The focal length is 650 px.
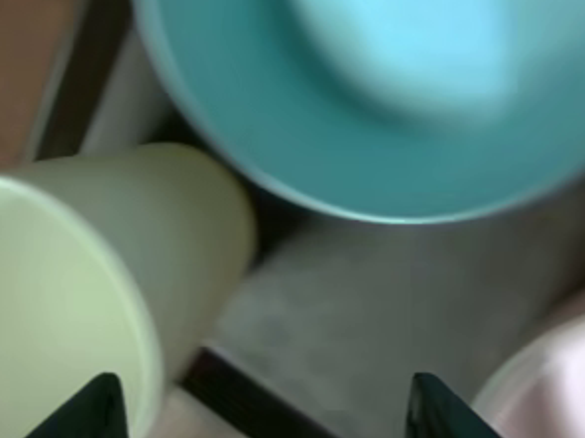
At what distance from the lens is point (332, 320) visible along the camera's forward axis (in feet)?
0.707

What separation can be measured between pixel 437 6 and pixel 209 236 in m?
0.088

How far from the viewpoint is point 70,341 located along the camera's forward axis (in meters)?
0.181

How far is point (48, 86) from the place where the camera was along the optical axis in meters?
0.211

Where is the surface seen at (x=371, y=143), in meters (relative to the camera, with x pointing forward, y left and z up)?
(0.179, -0.022, 0.021)

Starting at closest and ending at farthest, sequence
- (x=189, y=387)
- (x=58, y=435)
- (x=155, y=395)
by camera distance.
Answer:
1. (x=58, y=435)
2. (x=155, y=395)
3. (x=189, y=387)

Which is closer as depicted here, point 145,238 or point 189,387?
point 145,238

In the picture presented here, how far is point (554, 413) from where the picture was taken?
0.637 feet

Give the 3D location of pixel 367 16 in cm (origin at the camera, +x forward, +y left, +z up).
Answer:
(18.0, -2.1, 5.7)

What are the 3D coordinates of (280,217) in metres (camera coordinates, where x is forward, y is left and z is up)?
(0.210, 0.004, 0.001)

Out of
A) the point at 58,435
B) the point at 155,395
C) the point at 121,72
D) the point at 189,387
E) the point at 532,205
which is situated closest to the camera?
the point at 58,435

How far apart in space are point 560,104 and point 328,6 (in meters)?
0.068

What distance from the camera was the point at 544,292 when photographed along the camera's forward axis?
19.0 centimetres

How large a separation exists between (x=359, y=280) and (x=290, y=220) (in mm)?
29

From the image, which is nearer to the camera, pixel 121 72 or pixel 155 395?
pixel 155 395

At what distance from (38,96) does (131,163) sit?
0.079 metres

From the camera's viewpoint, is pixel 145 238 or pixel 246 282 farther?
pixel 246 282

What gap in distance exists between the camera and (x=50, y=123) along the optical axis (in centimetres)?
21.5

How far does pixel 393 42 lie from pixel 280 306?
0.094 metres

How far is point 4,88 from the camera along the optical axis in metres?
0.233

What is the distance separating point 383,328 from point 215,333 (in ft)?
0.203

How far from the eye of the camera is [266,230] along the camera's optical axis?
213 mm

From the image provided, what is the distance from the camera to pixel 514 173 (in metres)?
0.146
